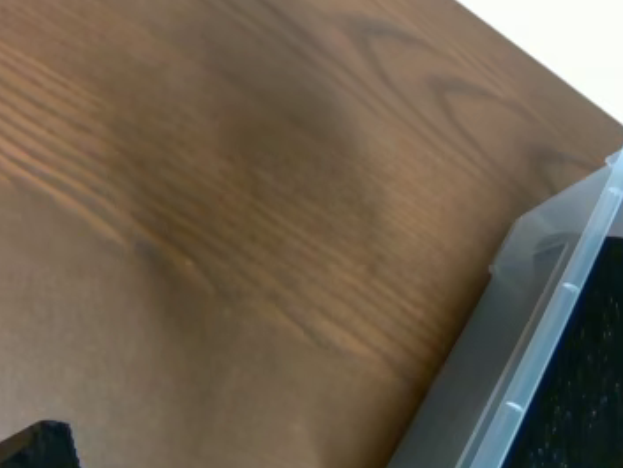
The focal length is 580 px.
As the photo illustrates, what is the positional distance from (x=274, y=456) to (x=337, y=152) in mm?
224

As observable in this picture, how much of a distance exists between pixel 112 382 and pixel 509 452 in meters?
0.229

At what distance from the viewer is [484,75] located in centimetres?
52.5

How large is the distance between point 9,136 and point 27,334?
0.123 m

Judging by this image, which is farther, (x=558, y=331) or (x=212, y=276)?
(x=212, y=276)

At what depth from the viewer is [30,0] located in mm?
388

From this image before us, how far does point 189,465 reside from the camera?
1.140 feet

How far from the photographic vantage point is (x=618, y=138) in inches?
22.51

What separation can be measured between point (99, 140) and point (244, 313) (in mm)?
147

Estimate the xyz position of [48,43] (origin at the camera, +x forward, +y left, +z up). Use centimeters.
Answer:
(38.5, 17.2, 12.5)

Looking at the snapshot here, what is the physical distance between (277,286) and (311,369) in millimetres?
61

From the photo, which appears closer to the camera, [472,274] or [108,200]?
[108,200]

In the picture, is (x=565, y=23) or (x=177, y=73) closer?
(x=177, y=73)

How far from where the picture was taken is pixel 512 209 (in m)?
0.494

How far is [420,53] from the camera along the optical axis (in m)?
0.503

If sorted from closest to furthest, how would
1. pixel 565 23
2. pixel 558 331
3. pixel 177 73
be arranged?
pixel 558 331 → pixel 177 73 → pixel 565 23

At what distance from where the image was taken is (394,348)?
1.371 ft

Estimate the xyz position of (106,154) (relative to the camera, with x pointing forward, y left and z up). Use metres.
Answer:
(0.379, 0.133, 0.051)

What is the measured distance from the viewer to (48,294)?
34.4 cm

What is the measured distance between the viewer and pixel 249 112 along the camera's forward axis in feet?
1.396

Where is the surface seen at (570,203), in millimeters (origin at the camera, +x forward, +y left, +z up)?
(412, -191, 22)

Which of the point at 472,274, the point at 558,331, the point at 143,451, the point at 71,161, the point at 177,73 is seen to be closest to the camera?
the point at 558,331

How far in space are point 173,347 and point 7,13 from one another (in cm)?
24.1
